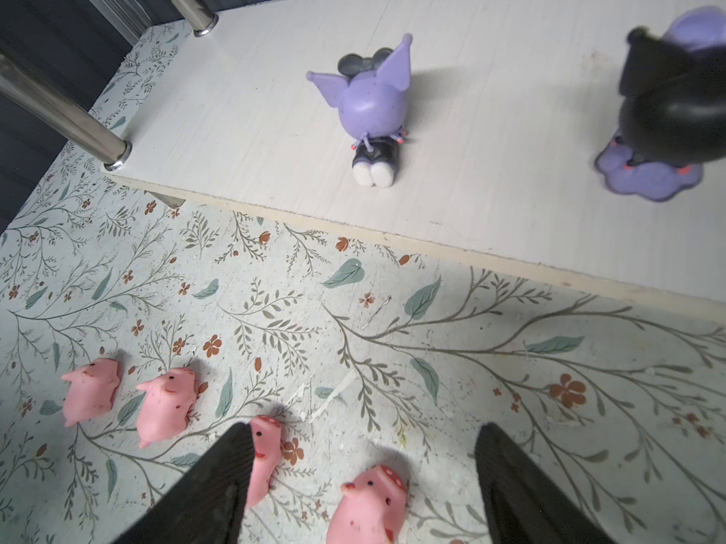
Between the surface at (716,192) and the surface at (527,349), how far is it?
3.9in.
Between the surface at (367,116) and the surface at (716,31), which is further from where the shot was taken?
The surface at (367,116).
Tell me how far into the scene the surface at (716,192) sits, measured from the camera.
4.4in.
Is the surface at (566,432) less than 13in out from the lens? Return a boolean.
True
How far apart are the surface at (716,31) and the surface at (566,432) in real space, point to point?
6.1in.
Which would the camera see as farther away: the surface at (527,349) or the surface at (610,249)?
The surface at (527,349).
